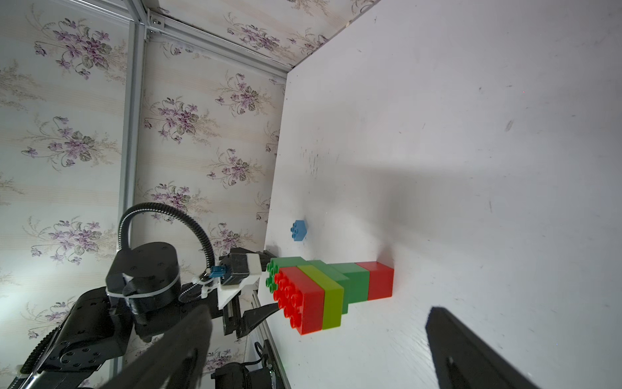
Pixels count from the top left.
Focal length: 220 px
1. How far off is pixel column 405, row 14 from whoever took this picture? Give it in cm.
28.6 centimetres
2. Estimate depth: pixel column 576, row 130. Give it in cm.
14.5 centimetres
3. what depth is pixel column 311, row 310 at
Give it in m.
0.185 metres
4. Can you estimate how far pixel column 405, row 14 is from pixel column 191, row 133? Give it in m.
0.630 metres
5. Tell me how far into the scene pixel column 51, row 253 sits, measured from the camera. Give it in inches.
23.7 inches
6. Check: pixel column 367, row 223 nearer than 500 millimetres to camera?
yes
